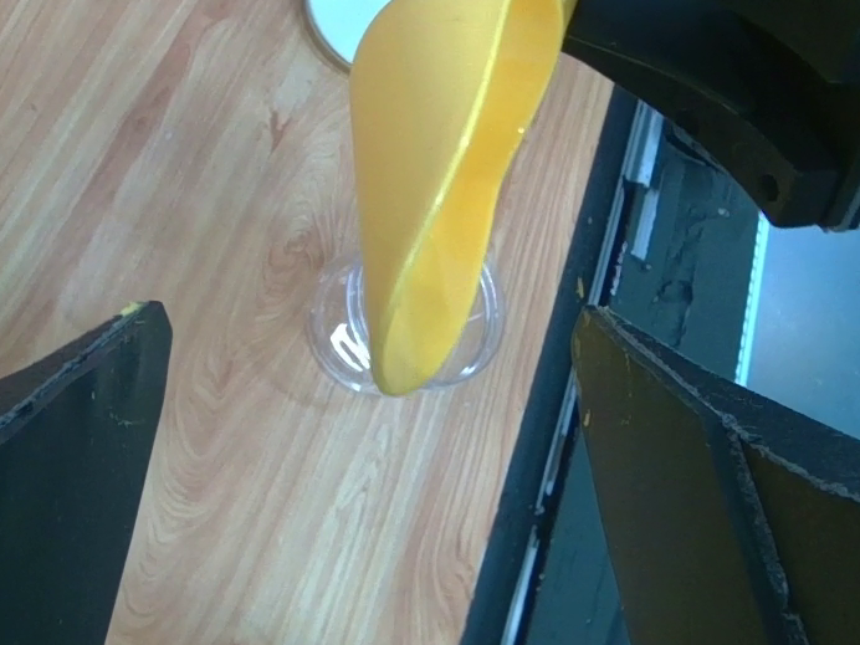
how much further forward from the gripper tips to the empty yellow scoop at pixel (446, 148)
Reply in plain English.
4.5 centimetres ahead.
Does the empty yellow scoop at pixel (446, 148) lie left or right of the jaws? Reply in plain English.
Should be right.
